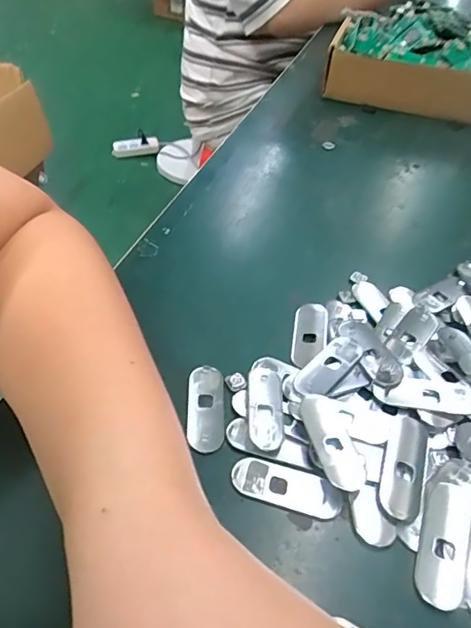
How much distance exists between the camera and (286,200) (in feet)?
1.39

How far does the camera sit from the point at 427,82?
48.5cm

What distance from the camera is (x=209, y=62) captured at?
82.6 centimetres

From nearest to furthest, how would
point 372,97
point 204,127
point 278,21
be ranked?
point 372,97, point 278,21, point 204,127

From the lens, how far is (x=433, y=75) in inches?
19.03

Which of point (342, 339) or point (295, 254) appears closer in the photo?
point (342, 339)

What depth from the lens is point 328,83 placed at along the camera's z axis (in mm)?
499

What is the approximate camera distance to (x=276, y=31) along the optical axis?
732 mm

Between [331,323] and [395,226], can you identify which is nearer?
[331,323]

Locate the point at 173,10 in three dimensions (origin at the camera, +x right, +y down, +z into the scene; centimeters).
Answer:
(-29.1, -143.3, 218.8)

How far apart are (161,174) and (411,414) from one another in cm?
141.2

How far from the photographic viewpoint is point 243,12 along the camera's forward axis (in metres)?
0.70

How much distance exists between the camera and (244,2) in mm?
662

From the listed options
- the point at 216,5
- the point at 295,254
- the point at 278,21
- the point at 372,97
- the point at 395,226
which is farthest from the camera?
the point at 216,5

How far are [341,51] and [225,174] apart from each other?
0.21 m

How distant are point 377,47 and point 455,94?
0.09m

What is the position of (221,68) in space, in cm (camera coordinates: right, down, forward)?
(-2.4, -42.9, 82.5)

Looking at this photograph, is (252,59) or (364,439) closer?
(364,439)

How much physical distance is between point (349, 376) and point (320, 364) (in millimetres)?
17

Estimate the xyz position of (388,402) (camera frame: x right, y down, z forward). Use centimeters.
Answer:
(7.9, 4.5, 26.7)

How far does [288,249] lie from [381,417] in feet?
0.73

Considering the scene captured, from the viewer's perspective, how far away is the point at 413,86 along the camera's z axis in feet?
1.60

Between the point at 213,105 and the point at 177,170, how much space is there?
69.1 cm
